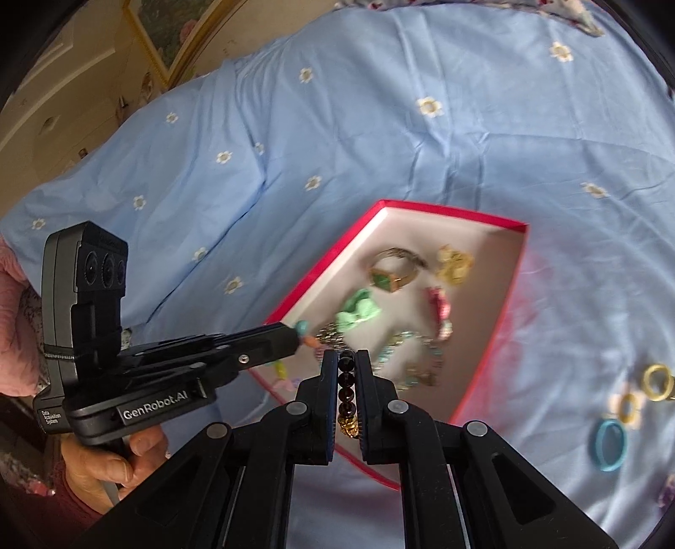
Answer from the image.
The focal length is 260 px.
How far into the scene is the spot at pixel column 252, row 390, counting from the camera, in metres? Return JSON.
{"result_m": 0.265}
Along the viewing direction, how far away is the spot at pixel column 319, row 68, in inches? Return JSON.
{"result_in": 17.4}
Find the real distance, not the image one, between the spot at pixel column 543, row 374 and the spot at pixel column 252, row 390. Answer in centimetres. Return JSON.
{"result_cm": 28.7}
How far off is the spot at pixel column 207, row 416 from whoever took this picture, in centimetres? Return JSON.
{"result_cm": 26.9}
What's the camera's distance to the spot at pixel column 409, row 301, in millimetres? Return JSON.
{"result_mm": 257}
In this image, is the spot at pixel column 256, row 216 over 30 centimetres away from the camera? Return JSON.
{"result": true}
